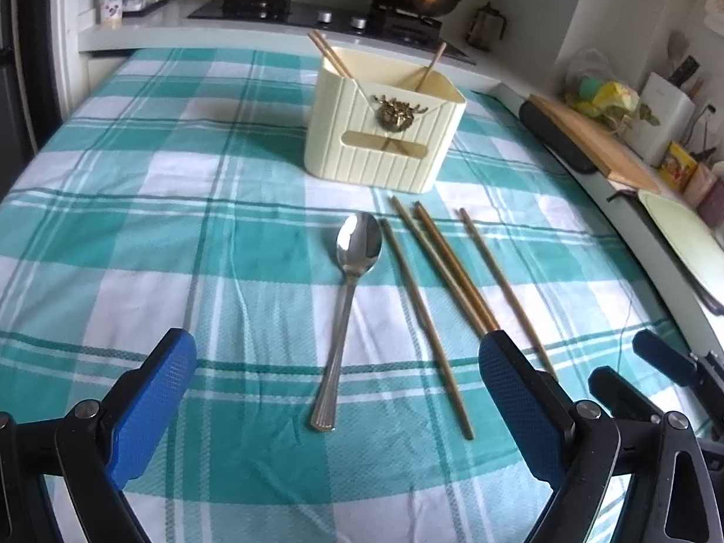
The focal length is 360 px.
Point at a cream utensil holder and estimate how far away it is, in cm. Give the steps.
Location: (349, 146)
Edge pixels: (311, 108), (452, 137)
Span in the image = √((452 - 311)² + (137 - 108)²) = 144 px
Physical span ≈ 15.6 cm
Depth = focal length × physical span / span in the image = 360 × 15.6 / 144 = 39.0 cm
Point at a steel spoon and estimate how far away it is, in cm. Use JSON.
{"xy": [359, 236], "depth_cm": 32.8}
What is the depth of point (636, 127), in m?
0.739
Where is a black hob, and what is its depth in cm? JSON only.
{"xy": [242, 3], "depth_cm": 80.5}
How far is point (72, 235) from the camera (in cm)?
27.6
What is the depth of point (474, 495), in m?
0.186
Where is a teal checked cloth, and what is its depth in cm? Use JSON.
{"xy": [173, 205], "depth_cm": 33.3}
